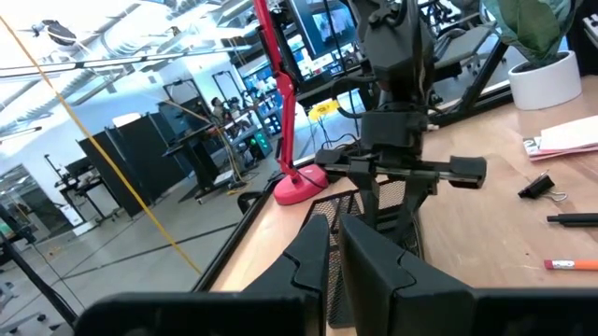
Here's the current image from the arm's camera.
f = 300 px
Q1. To push the orange pencil at (x=577, y=265) toward the gripper, which side of it should your hand go on, left or right, as seen from the camera?
A1. Right

Q2. Starting at the middle of the photo, does the path to the orange pencil at (x=577, y=265) head towards or away from the right border?
A2. Towards

